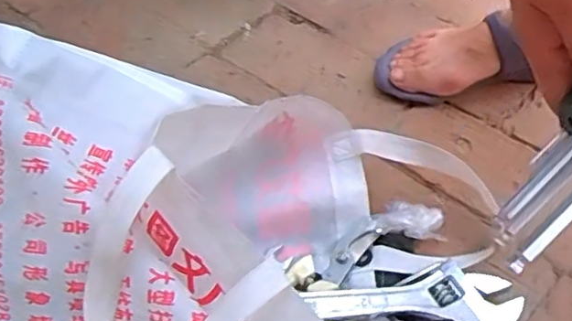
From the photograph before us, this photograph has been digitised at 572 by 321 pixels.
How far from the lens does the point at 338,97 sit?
73.3cm

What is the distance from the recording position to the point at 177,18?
2.809 feet

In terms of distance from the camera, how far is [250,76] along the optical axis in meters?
0.76

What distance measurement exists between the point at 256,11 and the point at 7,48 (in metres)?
0.38

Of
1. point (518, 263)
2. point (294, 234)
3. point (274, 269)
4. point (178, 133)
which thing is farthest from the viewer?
point (294, 234)

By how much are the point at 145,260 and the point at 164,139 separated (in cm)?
9.3

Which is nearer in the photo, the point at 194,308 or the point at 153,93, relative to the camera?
the point at 194,308

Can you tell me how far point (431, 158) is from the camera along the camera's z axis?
591 mm

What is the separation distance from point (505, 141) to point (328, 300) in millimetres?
298

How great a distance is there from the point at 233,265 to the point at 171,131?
0.377 feet

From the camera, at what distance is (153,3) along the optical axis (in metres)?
0.89

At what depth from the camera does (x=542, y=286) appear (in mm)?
554

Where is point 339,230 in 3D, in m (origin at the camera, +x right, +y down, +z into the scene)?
(0.049, 0.063, 0.563)

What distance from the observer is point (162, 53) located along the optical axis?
2.634 ft

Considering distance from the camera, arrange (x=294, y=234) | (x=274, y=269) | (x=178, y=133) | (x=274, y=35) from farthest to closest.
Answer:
(x=274, y=35)
(x=294, y=234)
(x=178, y=133)
(x=274, y=269)

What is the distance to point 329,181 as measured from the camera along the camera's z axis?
0.57 metres

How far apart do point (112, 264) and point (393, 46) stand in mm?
449

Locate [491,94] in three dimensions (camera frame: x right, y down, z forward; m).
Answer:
(0.236, -0.076, 0.706)

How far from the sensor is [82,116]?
542 mm

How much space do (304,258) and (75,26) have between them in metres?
0.51

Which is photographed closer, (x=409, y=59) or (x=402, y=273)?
(x=402, y=273)

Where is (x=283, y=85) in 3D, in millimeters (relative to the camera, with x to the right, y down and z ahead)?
(-2, -89, 750)

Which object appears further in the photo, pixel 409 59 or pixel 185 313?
pixel 409 59
